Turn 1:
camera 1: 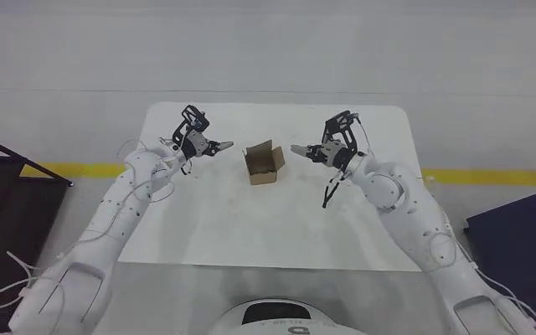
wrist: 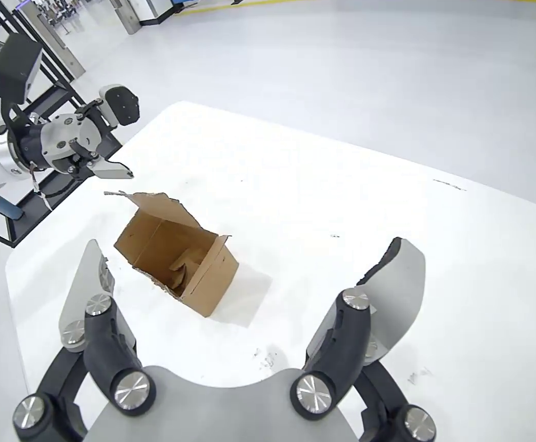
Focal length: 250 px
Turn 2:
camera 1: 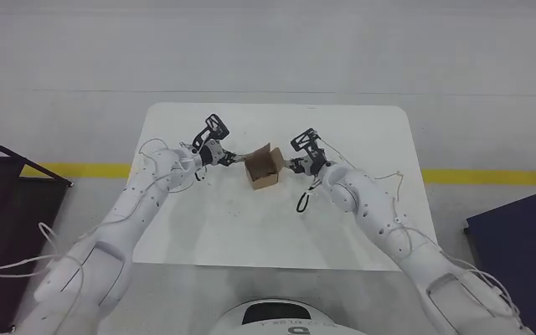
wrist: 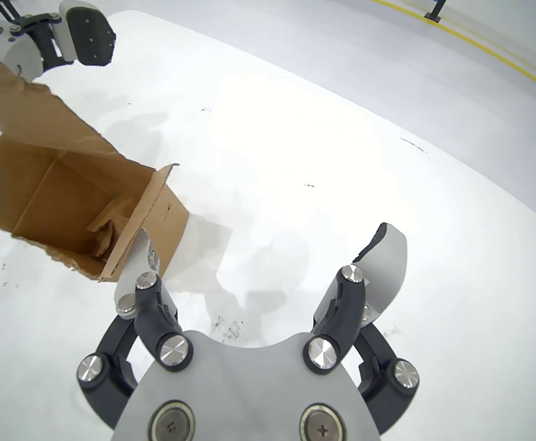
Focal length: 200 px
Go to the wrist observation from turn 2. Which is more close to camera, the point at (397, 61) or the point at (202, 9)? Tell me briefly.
The point at (397, 61).
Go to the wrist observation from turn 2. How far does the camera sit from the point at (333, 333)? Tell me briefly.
Maybe 2.5 inches.
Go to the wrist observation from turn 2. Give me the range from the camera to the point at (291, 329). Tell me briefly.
Roughly 7.0 inches.
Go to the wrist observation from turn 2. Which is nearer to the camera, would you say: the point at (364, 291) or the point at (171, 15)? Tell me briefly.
The point at (364, 291) is closest.
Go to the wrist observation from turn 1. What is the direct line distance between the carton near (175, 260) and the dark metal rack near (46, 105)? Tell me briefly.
Around 52.7 inches.
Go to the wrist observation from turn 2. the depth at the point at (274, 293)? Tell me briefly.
About 7.4 inches from the camera.
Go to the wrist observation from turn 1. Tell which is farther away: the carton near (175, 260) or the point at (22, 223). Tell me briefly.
The point at (22, 223).
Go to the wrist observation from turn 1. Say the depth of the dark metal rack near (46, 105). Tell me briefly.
The depth is 41.2 inches.
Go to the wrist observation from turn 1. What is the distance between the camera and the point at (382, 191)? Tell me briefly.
13.4 inches, roughly.
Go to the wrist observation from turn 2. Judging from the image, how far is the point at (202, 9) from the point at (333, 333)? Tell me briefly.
Estimated: 96.0 inches.
